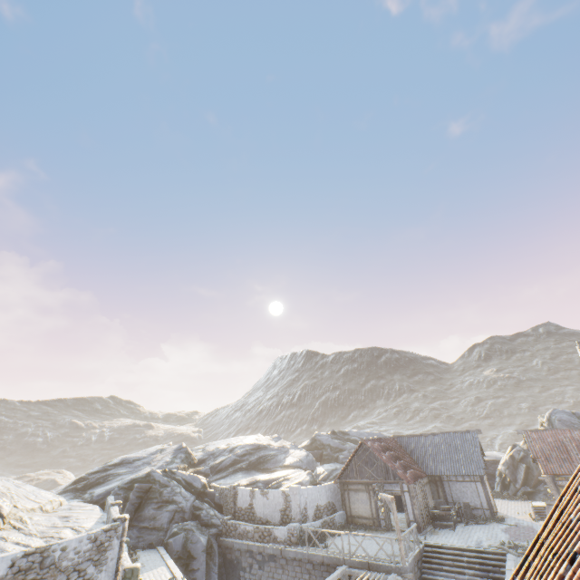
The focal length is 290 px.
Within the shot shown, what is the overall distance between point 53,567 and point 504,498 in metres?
35.5

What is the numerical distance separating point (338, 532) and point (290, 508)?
455cm

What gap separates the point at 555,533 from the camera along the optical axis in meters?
5.10

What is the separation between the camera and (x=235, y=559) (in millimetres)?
20562

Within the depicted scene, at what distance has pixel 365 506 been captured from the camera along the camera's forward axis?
22375 mm

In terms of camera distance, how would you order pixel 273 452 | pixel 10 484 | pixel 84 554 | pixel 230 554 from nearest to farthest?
1. pixel 84 554
2. pixel 230 554
3. pixel 10 484
4. pixel 273 452

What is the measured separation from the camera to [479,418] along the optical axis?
73.8 metres

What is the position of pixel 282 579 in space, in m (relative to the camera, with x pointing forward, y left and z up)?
(18.25, 0.48, -18.22)

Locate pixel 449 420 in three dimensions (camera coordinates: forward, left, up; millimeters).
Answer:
(75312, -41540, -33773)

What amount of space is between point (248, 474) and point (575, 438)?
2931 centimetres

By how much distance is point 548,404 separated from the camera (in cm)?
7194

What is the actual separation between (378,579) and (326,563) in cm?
364

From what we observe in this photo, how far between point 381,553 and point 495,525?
10.0m

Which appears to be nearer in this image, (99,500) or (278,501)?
(278,501)

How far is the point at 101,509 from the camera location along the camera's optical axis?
22.2 meters

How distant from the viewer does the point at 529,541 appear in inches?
682

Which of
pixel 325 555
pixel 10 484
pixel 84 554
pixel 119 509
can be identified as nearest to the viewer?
pixel 84 554

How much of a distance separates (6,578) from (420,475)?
24.7m

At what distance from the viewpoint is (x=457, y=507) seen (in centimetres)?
2189

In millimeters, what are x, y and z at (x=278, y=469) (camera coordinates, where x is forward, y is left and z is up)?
(33125, 1294, -20548)

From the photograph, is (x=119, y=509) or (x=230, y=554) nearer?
(x=119, y=509)

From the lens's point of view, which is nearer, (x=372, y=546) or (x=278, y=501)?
(x=372, y=546)

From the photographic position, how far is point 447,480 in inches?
954
